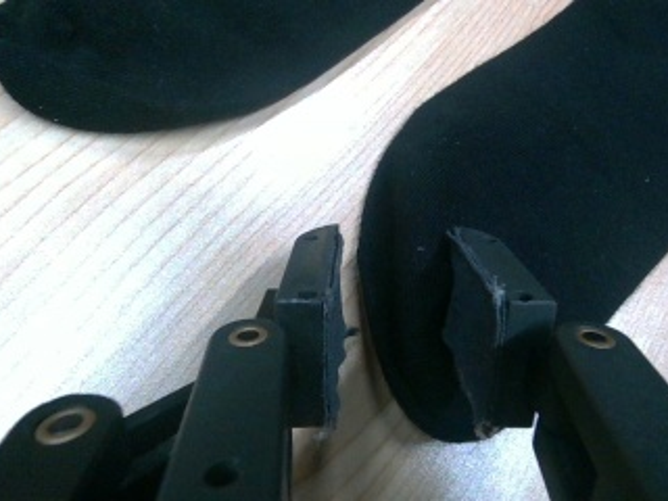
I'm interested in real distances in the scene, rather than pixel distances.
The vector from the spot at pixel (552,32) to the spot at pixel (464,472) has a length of 14.4cm.
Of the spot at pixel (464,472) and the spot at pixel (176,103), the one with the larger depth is the spot at pixel (176,103).
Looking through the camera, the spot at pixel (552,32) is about 15.3cm away.
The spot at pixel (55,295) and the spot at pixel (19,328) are 1.0cm apart.
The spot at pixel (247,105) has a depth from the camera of 12.8cm.
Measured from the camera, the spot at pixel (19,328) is 10.2cm away.
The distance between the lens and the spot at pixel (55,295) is 10.5cm.
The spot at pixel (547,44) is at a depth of 15.0cm.
